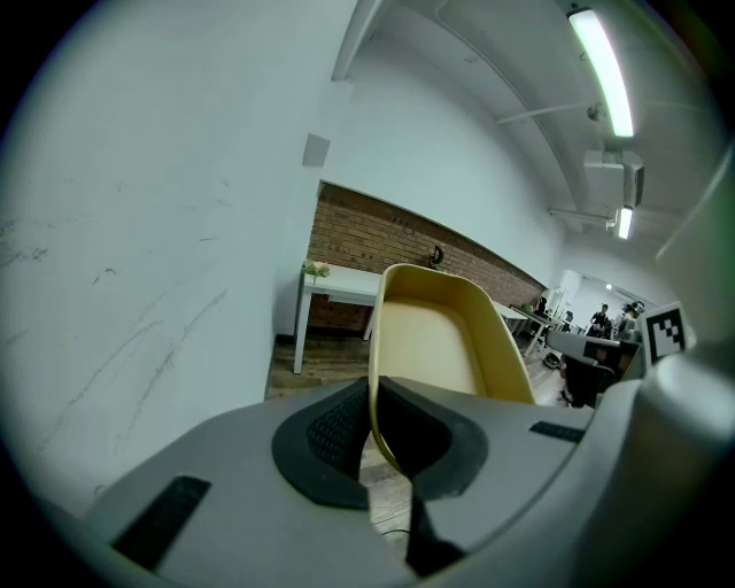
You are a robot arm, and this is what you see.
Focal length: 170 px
<question>From point (435, 165), how far is the spot @ (434, 345)?</question>
<answer>~1802 millimetres</answer>
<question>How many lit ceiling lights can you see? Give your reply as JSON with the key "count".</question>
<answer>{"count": 2}</answer>
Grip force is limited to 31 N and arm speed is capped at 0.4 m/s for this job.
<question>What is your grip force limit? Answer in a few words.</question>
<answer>31 N</answer>
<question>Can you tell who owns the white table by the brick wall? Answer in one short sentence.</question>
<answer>No, I can't tell from the photo who owns that table.</answer>
<question>the depth at point (435, 165)?</question>
<answer>~1341 millimetres</answer>
<question>Who is nearer to the camera, point (432, 296) or the spot @ (434, 345)?</question>
<answer>The spot @ (434, 345)</answer>
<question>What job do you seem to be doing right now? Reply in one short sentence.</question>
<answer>I seem to be holding and moving an empty yellow bin.</answer>
